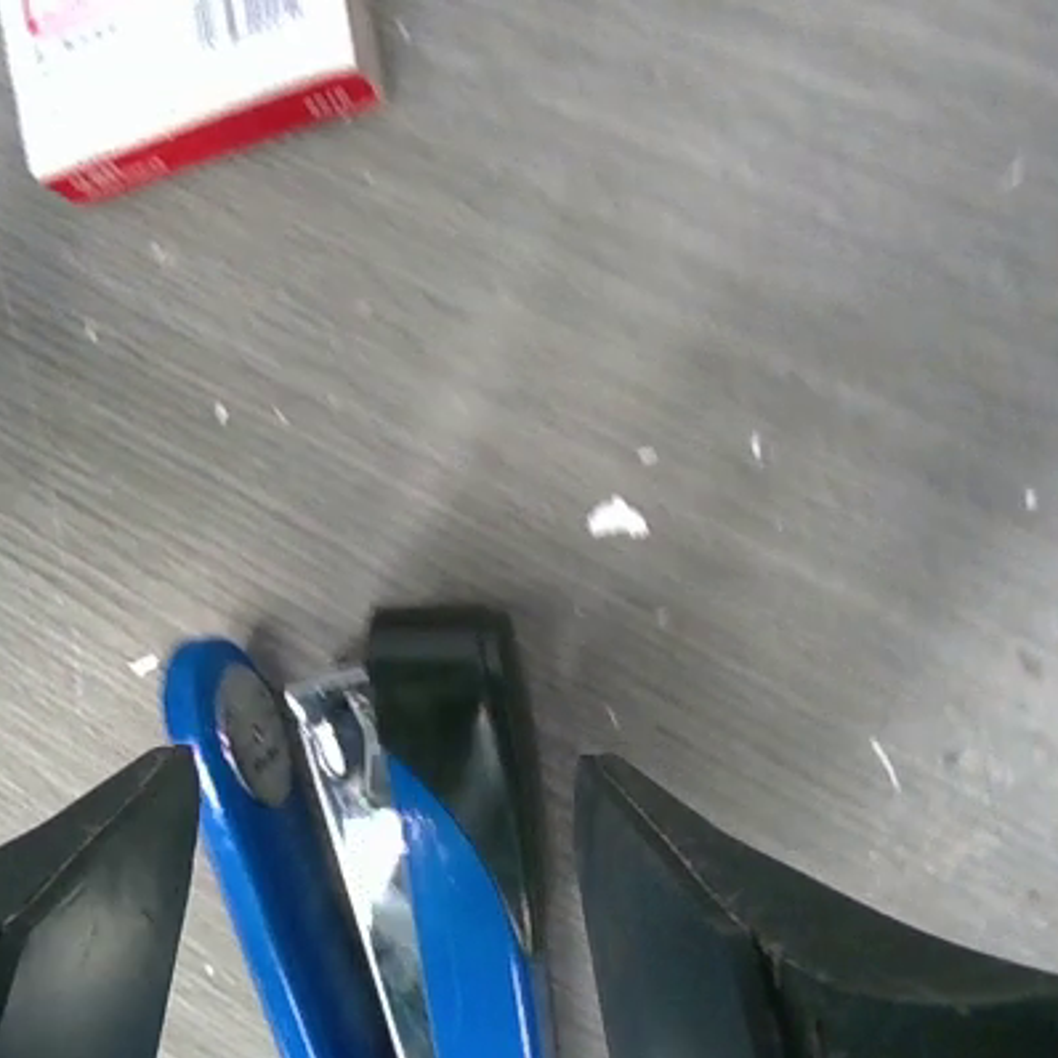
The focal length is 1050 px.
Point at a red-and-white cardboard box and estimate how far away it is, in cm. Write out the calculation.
Location: (136, 91)
Opposite edges: (17, 101), (376, 101)
Size in pixels = 376 − 17 = 359 px
Real size ≈ 6.9 cm
Distance from the camera = focal length × real size / size in pixels = 1050 × 6.9 / 359 = 20.2 cm
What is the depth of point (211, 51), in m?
0.18
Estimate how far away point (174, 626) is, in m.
0.23
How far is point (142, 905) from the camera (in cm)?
11.7
